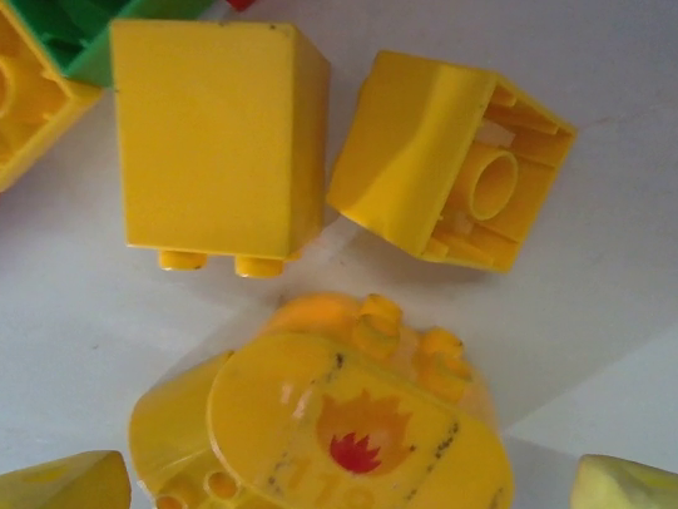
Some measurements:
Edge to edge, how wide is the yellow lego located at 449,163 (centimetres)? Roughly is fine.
4 cm
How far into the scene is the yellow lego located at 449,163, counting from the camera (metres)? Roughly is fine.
0.08 m
